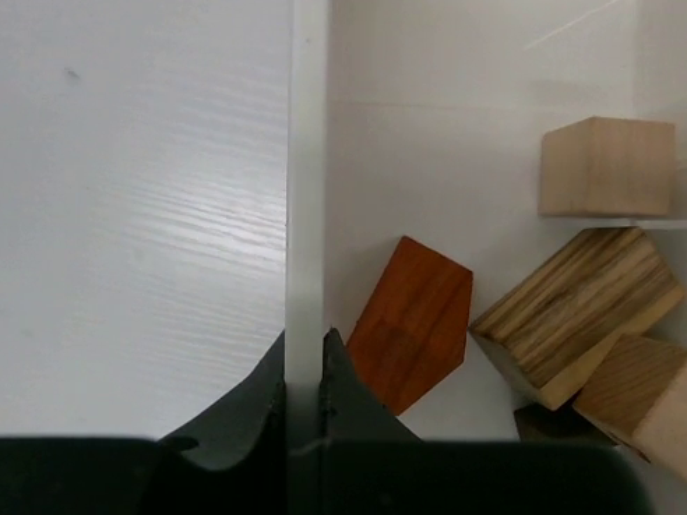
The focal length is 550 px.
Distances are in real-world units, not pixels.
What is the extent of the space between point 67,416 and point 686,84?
0.929 feet

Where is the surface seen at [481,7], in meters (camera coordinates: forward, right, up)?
(0.216, 0.053, 0.097)

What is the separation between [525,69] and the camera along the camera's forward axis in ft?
0.710

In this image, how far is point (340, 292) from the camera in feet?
0.699

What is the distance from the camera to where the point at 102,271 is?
0.236 m

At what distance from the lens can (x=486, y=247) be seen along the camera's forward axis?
0.707 ft

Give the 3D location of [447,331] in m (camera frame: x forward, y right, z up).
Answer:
(0.196, 0.037, -0.027)

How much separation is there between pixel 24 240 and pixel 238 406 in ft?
0.646

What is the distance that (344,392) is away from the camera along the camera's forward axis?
98mm

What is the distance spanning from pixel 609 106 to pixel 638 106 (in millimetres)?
11

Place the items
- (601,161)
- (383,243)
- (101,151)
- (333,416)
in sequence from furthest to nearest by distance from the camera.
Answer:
(101,151), (383,243), (601,161), (333,416)

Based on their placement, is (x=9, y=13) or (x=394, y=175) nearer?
(x=394, y=175)

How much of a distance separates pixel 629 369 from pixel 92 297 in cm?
21.2

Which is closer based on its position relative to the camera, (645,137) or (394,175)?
(645,137)

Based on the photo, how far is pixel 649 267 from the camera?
18.8cm

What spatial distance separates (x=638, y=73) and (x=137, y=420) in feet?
0.827

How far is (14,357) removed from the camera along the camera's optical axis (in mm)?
242

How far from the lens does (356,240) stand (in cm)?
21.4

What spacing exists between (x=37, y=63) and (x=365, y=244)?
6.42 inches

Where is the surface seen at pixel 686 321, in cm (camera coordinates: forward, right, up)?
(19.5, 12.2, -2.3)

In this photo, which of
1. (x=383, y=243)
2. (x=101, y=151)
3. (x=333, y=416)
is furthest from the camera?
(x=101, y=151)

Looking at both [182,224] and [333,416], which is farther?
[182,224]

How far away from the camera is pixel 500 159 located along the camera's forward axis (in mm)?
216
